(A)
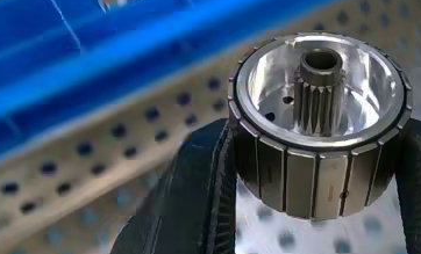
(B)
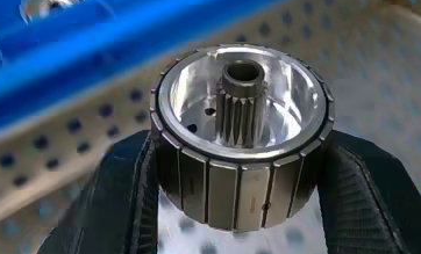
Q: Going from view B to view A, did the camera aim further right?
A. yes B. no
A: B.
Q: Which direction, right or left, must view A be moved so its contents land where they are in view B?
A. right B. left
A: B.
